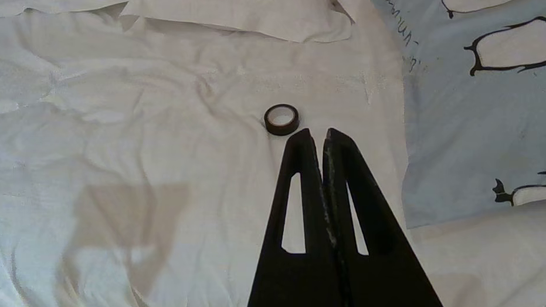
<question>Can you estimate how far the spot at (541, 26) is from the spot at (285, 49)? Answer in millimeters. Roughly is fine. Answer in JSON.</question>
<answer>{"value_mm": 510}</answer>
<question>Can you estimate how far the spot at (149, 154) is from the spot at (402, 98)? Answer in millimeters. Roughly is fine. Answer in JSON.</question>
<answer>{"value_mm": 379}</answer>
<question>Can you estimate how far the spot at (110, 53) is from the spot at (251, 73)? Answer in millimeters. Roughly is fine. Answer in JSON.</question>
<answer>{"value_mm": 309}</answer>
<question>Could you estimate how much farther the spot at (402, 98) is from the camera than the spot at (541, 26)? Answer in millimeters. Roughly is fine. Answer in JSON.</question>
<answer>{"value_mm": 195}</answer>
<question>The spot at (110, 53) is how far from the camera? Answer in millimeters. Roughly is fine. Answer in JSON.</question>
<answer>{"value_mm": 806}</answer>
